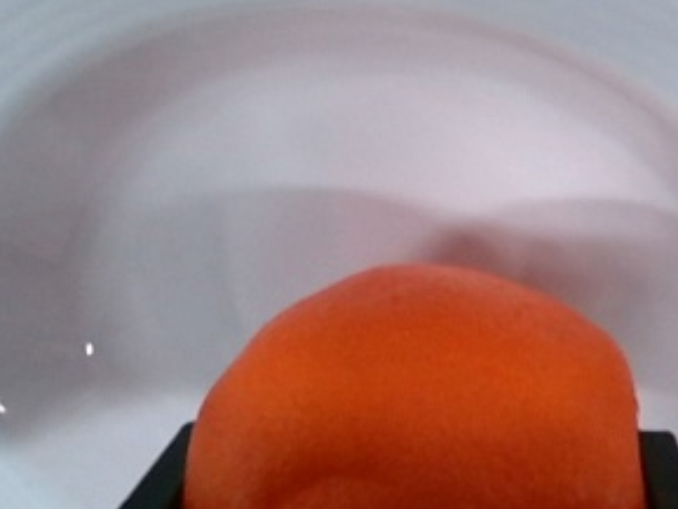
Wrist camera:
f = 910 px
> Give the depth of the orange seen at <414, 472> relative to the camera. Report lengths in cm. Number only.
11.8
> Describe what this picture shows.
A rounded, orange-red object fills the lower part of the view between dark gripper edges, in front of a smooth, whitish, curved surface like a bowl or plate.
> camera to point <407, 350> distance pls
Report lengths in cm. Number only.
12.5
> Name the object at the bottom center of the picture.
a rounded orange-red object, possibly a fruit
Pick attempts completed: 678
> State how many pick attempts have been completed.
678 pick attempts
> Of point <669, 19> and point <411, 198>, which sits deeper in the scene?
point <411, 198>
